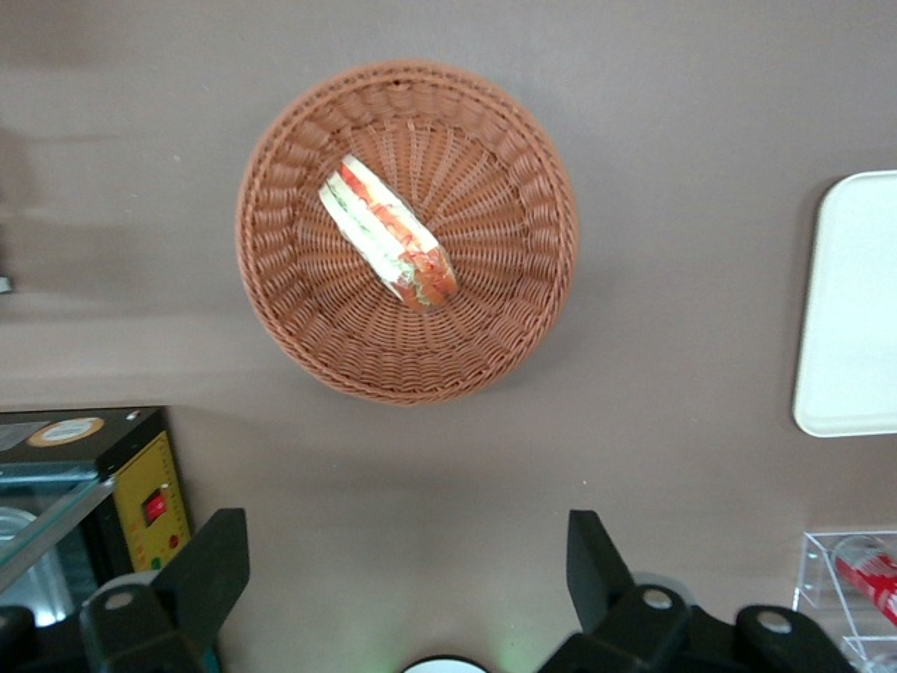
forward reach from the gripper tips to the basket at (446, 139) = 35 cm
